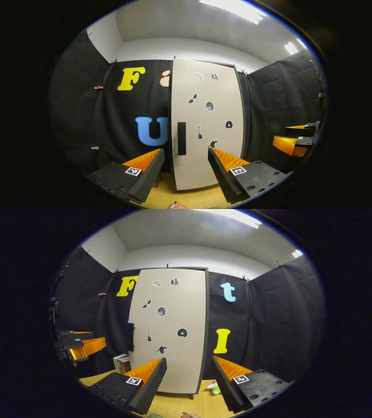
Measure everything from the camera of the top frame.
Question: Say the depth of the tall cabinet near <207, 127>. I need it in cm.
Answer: 39.3

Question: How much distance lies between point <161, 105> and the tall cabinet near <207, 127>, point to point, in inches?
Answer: 24.2

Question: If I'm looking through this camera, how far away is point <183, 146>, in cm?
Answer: 36.2

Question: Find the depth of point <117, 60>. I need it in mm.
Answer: 938

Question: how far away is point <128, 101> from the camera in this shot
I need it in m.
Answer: 0.812

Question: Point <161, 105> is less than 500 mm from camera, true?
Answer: no

